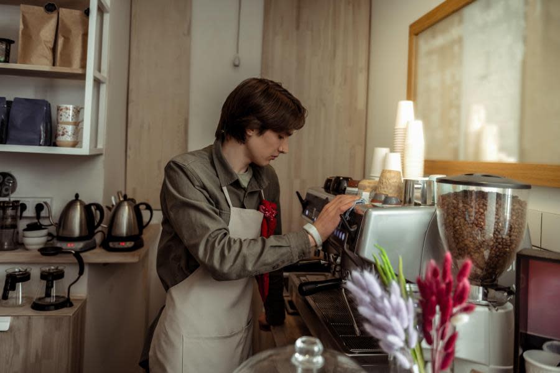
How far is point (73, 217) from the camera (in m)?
1.985
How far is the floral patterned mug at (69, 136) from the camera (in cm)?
194.9
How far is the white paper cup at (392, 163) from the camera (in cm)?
145.8
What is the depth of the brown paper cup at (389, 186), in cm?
131.0
